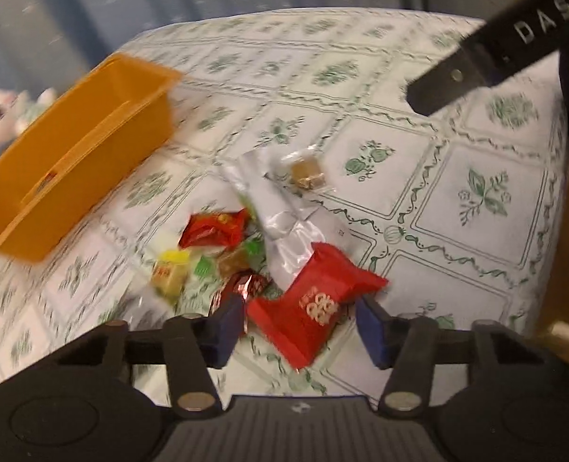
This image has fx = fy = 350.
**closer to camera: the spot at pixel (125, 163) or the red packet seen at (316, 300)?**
The red packet seen at (316, 300), I think.

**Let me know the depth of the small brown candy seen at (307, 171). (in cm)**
It's about 24.4cm away.

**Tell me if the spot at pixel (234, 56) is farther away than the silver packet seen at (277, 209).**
yes

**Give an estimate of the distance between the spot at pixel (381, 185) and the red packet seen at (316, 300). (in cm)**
9.9cm

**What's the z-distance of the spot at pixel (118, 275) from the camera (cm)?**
Estimated at 25.9cm.

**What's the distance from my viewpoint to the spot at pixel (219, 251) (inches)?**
Around 9.0in.

